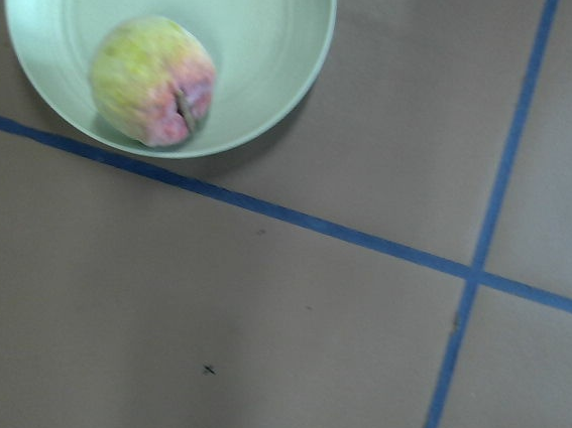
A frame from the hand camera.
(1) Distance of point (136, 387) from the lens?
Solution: about 330mm
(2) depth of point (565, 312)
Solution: about 345mm
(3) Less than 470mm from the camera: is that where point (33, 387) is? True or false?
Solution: true
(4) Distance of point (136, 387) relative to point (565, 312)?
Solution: about 317mm
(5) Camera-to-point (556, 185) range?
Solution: about 350mm
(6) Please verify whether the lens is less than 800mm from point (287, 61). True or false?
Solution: true
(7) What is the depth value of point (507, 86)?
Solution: about 354mm
